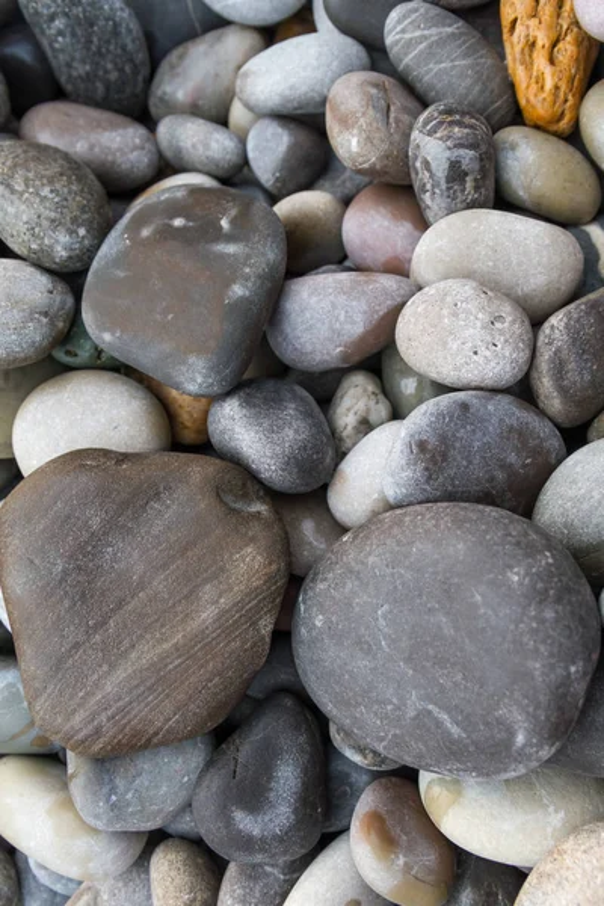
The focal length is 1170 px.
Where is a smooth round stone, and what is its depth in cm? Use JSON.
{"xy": [399, 624], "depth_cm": 38.0}
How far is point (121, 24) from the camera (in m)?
0.49
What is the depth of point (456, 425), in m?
0.41
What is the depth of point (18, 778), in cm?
46.3
